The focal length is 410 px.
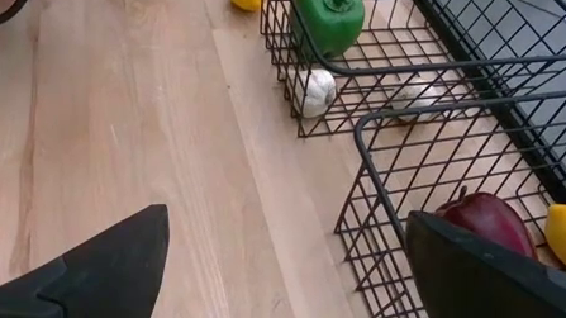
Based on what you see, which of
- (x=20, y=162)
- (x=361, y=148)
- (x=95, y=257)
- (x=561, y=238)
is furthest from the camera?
(x=561, y=238)

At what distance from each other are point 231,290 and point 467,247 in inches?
10.13

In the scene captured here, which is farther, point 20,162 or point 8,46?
point 8,46

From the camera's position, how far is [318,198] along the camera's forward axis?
0.378m

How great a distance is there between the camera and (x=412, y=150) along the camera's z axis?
437 millimetres

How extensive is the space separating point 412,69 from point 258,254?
0.617 feet

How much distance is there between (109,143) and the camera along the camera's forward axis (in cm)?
36.3

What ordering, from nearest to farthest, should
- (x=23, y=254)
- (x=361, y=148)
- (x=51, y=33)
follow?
(x=361, y=148), (x=23, y=254), (x=51, y=33)

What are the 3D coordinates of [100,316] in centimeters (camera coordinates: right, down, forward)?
(-3.0, 2.6, 6.6)

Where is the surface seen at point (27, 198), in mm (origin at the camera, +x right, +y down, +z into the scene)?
(-209, 32, 319)

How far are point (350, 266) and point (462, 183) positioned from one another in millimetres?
161

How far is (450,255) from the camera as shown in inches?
3.50

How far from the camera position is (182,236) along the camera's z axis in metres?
0.330

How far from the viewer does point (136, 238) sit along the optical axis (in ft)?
0.264

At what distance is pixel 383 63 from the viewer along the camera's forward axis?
50.5 cm

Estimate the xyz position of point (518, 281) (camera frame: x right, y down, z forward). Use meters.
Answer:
(0.039, 0.020, 0.071)

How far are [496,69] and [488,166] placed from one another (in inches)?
4.43

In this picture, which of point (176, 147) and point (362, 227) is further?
point (176, 147)

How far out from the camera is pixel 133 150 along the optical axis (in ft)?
1.197

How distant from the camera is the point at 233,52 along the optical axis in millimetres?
463

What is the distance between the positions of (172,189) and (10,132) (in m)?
0.156

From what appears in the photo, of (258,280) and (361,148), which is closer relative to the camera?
(361,148)

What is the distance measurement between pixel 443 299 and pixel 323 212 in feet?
0.921
